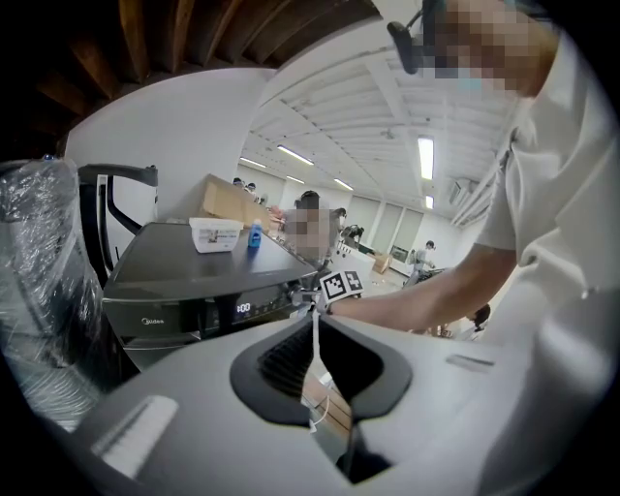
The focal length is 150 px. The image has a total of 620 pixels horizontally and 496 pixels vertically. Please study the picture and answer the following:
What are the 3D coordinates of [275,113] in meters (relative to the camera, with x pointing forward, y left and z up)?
(2.211, 0.727, 2.554)

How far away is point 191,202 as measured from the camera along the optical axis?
1.181m

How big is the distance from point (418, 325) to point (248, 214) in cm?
117.3

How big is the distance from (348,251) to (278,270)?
3.390 meters

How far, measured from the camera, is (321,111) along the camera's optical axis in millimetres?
1897

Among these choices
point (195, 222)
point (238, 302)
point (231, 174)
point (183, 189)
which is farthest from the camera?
point (231, 174)

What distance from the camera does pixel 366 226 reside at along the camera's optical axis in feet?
16.574

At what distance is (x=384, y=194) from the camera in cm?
466.8

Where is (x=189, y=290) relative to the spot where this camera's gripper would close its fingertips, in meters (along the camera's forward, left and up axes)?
(0.129, 0.261, -0.038)

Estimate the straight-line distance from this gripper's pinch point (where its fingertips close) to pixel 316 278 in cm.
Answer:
42.1

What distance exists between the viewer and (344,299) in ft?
1.042

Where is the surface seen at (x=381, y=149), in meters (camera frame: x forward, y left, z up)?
(2.401, -1.327, 1.873)

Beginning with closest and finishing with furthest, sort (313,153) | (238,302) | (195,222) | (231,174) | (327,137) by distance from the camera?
(238,302), (195,222), (231,174), (327,137), (313,153)

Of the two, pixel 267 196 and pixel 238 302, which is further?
pixel 267 196

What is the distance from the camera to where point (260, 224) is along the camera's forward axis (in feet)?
1.831

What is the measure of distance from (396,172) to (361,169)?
993mm

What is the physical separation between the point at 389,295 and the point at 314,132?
3398mm

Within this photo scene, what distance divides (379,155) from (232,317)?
11.470 ft

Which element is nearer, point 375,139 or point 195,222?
point 195,222

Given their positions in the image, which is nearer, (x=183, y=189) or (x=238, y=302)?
(x=238, y=302)

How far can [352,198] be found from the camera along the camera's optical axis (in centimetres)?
534.7

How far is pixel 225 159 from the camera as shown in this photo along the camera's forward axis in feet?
4.209

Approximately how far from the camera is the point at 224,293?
10.89 inches

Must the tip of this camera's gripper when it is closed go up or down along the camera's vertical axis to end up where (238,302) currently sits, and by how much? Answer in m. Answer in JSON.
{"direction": "down", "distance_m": 0.080}

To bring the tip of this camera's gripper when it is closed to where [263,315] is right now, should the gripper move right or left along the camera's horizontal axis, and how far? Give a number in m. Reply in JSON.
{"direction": "left", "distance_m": 0.146}

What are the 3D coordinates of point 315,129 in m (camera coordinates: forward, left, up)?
(2.487, -0.043, 2.344)

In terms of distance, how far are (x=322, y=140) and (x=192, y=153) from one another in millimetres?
2756
